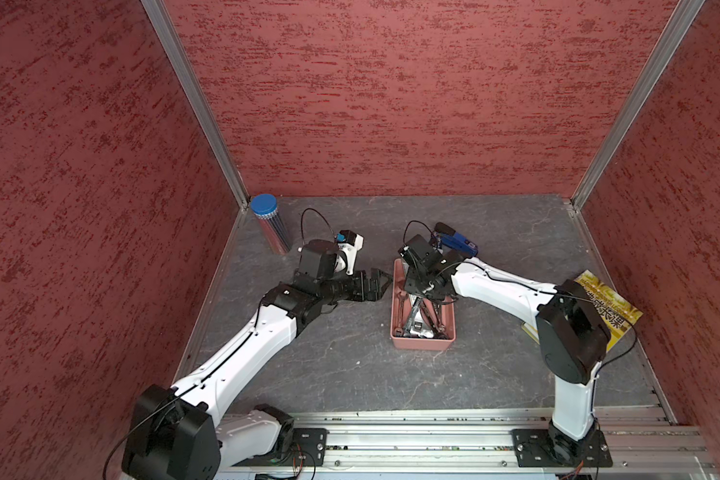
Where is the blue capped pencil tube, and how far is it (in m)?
(264, 207), 0.937 m
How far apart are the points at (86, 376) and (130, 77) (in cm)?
59.9
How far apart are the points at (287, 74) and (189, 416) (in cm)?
81.3
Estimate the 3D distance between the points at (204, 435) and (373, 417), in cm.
48.9
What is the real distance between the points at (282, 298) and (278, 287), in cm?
3.0
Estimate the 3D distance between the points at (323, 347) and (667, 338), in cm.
86.1
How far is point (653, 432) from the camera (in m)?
0.789
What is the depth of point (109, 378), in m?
0.691
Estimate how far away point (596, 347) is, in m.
0.514
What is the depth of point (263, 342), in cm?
50.8
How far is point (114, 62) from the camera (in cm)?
69.6
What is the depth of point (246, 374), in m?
0.483
